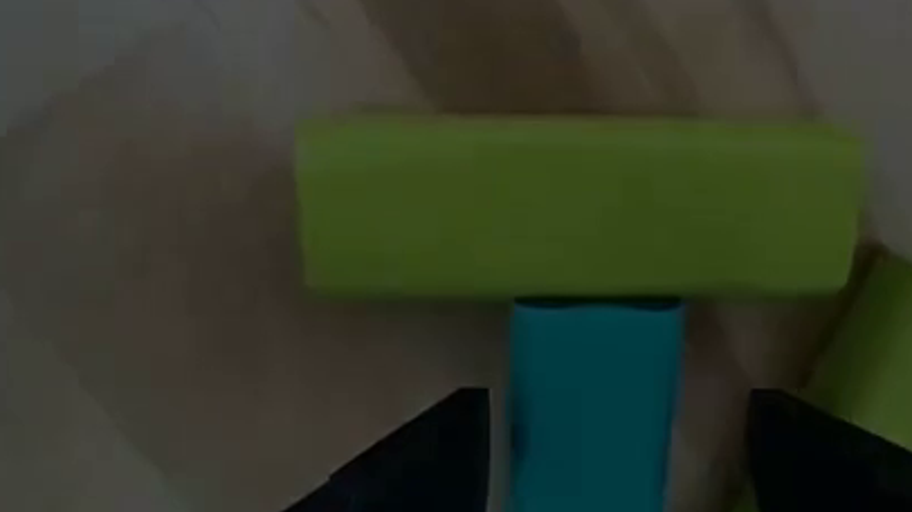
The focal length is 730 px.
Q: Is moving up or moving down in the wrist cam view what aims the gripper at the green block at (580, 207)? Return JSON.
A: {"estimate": "up"}
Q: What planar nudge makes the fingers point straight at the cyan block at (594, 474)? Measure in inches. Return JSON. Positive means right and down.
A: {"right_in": -0.2, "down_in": 0.3}
